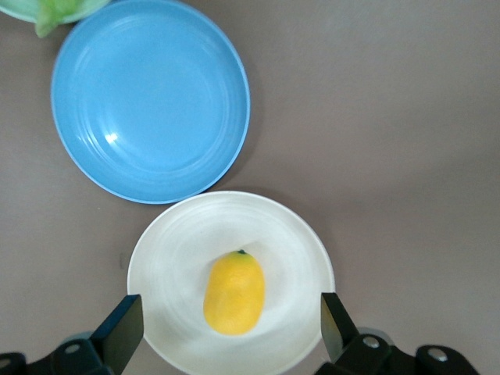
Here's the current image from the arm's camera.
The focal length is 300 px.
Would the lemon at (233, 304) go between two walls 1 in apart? no
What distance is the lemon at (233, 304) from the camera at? The distance from the camera to the lemon at (233, 304) is 28.5 cm.
